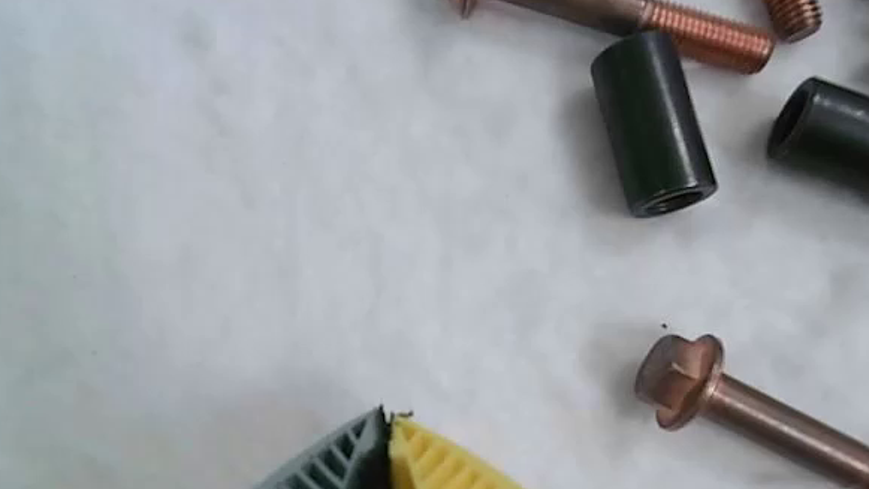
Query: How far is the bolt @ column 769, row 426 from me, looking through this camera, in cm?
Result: Close to 12.4 cm.
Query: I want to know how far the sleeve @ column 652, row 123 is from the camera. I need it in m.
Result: Roughly 0.130 m.
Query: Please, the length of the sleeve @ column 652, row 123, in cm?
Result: 3.5 cm or so.
